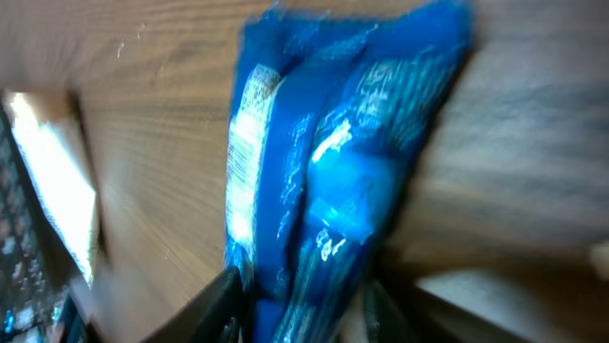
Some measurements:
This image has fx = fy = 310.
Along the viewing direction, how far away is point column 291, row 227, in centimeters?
7.3

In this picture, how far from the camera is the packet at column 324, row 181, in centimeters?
6.8

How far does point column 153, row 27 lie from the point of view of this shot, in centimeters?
16.1

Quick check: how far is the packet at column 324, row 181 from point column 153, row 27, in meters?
0.147

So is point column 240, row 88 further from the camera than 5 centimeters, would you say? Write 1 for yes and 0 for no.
1

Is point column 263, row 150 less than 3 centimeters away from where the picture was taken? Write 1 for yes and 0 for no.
0

